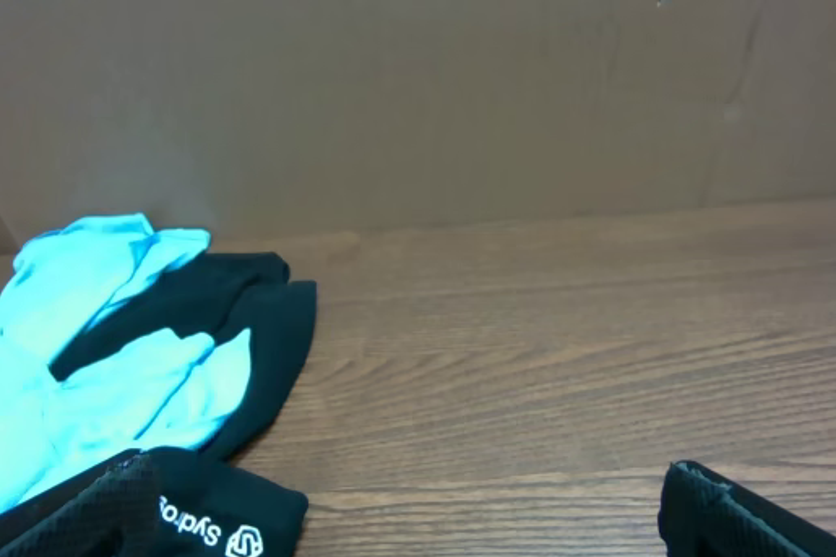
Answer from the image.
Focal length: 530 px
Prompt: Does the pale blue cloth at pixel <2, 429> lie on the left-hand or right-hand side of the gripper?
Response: left

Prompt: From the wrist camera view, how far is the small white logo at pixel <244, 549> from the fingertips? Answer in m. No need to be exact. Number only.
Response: 0.20

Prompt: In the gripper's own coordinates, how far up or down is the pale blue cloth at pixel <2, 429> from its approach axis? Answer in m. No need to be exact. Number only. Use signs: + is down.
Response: 0.15

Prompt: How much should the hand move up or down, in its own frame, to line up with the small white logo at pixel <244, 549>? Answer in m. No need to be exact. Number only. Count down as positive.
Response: 0.15

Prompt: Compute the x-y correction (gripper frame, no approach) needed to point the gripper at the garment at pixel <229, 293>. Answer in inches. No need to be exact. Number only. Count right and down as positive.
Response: [-7, 5]

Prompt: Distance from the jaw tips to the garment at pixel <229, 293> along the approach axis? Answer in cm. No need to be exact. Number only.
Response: 36

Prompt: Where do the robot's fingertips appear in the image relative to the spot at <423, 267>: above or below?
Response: below

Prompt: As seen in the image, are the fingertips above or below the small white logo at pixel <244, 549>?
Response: above

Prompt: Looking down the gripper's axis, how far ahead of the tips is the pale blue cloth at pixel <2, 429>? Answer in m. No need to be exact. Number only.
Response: 0.19

